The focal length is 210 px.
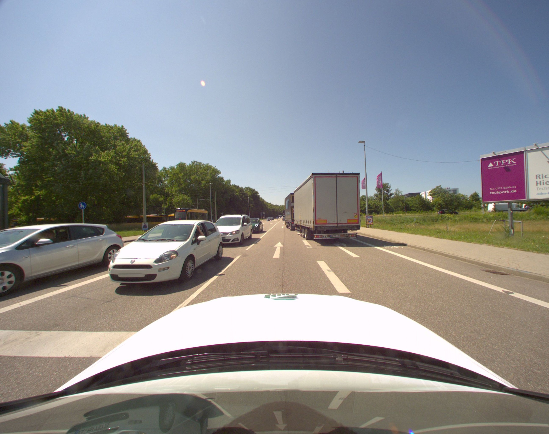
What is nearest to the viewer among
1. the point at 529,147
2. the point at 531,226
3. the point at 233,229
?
the point at 233,229

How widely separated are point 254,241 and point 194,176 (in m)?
64.7

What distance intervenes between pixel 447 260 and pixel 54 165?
41668 mm

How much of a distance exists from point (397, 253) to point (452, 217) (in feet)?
173

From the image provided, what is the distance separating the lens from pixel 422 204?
65325mm

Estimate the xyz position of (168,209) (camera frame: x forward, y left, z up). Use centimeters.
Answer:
(7874, 4199, 249)

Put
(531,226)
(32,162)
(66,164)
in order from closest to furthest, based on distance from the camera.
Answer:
(66,164), (32,162), (531,226)

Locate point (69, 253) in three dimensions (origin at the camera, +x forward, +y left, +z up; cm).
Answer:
(556, 566, -101)

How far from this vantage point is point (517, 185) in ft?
52.1

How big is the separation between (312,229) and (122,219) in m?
46.7

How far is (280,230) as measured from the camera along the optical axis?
2273 centimetres

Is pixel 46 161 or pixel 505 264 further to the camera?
pixel 46 161

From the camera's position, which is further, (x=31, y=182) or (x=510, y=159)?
(x=31, y=182)

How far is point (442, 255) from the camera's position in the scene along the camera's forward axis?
780cm

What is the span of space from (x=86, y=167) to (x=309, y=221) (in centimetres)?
3348

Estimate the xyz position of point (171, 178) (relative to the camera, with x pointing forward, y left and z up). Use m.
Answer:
(73.26, 38.11, 12.97)

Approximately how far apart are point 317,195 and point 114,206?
3733 cm

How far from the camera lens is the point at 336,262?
6856mm

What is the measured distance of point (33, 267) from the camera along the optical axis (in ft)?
15.6

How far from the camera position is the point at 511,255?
674 centimetres

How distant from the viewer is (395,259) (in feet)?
23.7

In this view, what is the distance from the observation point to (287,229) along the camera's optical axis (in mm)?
23686

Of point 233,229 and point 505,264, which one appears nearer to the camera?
point 505,264
